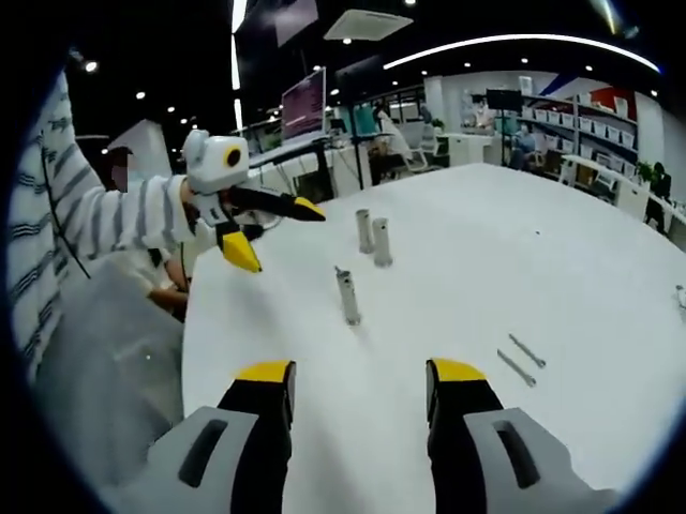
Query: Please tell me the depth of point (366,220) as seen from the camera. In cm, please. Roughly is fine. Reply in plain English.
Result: Maybe 33 cm.
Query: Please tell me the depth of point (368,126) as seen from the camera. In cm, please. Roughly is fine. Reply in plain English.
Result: It's roughly 166 cm from the lens.
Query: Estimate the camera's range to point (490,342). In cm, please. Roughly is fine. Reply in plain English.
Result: Close to 18 cm.
